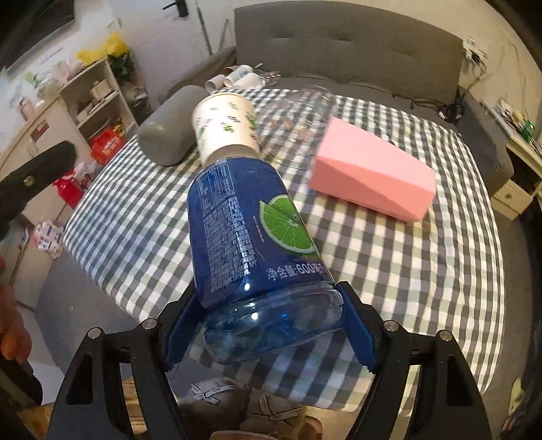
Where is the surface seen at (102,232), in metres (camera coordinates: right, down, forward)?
(-0.204, 0.006, 0.193)

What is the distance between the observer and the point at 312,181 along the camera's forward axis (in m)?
0.161

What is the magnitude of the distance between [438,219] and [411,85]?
0.922 meters

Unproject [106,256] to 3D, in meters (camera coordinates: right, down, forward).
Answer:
(-0.179, 0.031, 0.174)

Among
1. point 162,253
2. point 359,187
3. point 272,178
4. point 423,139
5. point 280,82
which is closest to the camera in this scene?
point 272,178

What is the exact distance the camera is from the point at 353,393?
0.317 ft

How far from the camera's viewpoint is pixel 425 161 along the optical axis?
196 mm

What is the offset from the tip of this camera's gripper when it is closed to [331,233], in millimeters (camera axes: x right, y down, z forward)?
(47, -32, 33)

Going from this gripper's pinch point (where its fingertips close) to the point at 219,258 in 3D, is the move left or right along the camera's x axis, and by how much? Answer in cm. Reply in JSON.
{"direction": "left", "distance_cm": 2.4}

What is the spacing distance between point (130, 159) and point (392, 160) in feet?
1.131

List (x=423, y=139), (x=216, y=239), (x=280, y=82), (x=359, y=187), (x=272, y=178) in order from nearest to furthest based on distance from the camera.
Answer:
(x=216, y=239)
(x=272, y=178)
(x=359, y=187)
(x=423, y=139)
(x=280, y=82)

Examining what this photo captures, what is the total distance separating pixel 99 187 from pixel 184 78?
767 millimetres

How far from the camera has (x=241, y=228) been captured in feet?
0.304

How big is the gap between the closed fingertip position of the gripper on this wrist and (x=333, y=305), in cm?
5.2

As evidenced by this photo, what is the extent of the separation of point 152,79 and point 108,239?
1922mm

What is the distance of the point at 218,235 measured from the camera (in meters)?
0.093

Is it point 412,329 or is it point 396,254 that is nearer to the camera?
point 412,329

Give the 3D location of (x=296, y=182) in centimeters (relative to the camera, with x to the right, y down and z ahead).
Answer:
(2.4, -4.3, 19.4)

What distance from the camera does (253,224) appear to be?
94 mm

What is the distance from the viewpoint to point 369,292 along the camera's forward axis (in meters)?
0.134

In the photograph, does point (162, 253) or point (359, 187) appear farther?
point (162, 253)

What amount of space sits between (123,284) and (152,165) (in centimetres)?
16.5

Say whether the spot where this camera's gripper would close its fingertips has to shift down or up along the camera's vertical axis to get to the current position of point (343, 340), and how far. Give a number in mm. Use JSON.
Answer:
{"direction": "down", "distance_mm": 39}

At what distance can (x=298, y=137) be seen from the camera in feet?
0.764

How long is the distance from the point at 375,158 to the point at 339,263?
0.267 ft

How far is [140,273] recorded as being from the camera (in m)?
0.160
